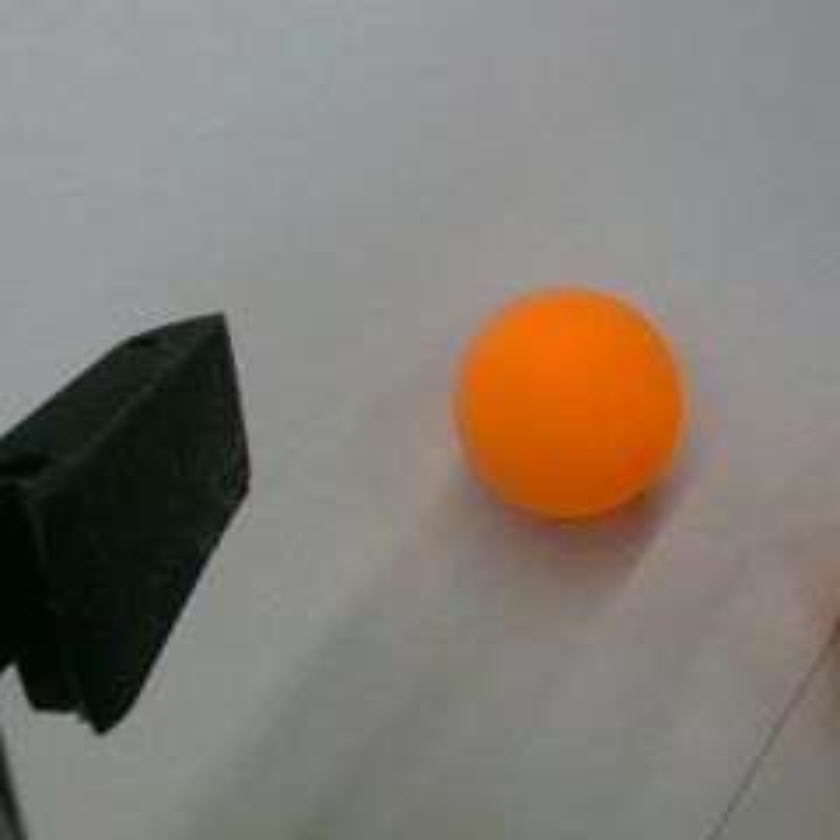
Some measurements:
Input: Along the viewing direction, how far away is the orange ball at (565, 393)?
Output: About 0.117 m from the camera.
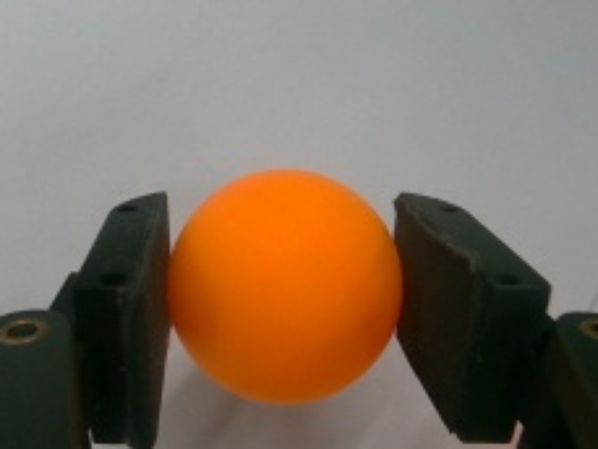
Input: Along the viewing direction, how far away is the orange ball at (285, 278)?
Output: About 0.089 m from the camera.
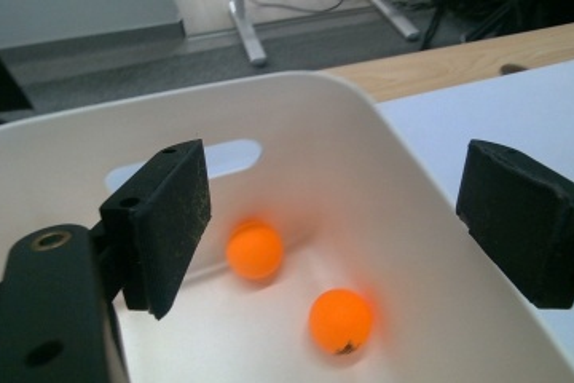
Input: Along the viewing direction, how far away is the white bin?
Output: About 0.216 m from the camera.
